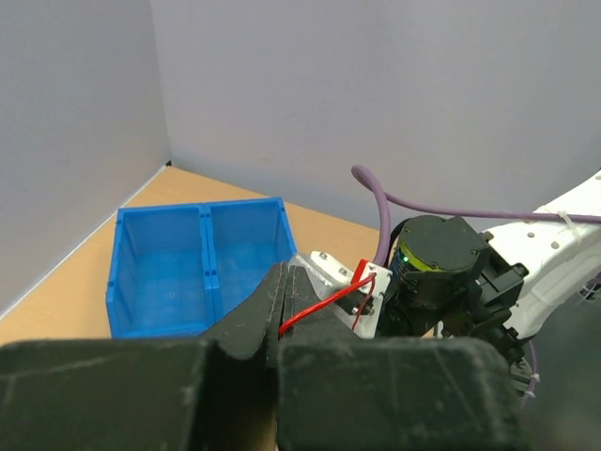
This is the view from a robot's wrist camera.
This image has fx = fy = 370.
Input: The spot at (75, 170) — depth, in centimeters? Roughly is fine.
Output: 67 centimeters
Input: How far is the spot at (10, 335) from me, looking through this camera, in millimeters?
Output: 584 millimeters
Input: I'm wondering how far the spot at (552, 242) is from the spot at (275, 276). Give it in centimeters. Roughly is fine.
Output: 34 centimeters
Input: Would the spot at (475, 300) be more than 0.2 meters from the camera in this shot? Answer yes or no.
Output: yes
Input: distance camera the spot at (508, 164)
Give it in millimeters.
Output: 723 millimeters
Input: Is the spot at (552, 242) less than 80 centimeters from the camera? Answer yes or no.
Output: yes
